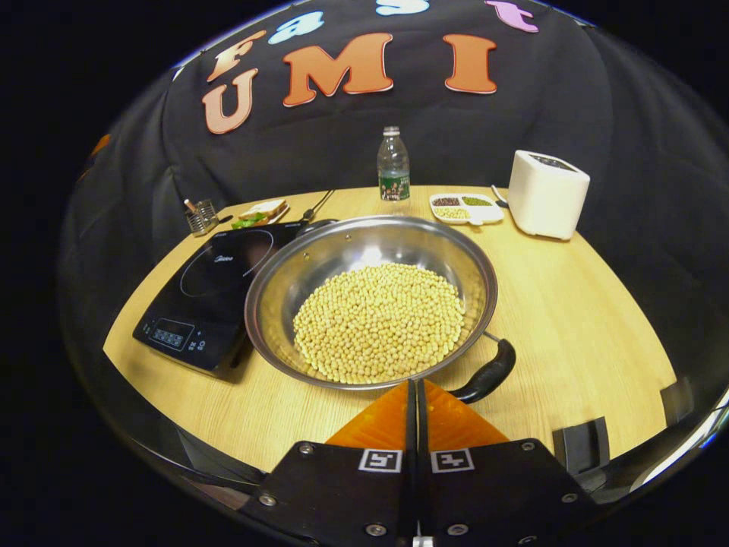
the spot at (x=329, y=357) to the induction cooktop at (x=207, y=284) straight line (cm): 25
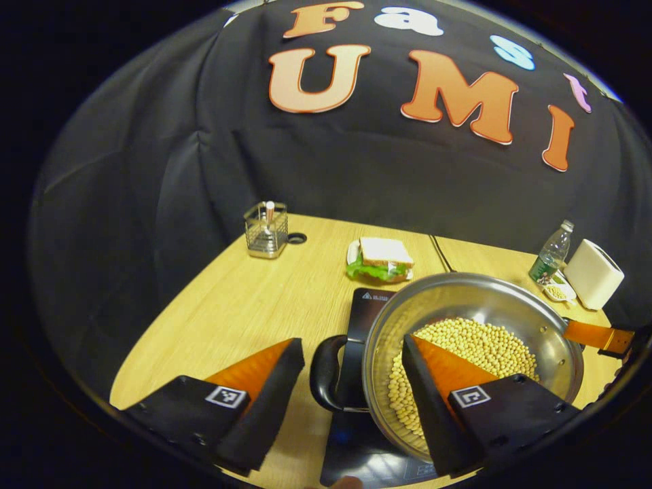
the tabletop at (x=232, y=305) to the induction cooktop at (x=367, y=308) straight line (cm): 23
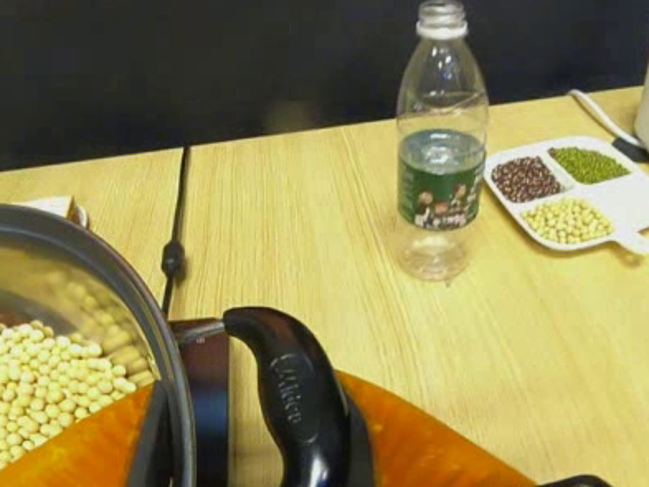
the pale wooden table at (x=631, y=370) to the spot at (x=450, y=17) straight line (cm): 29
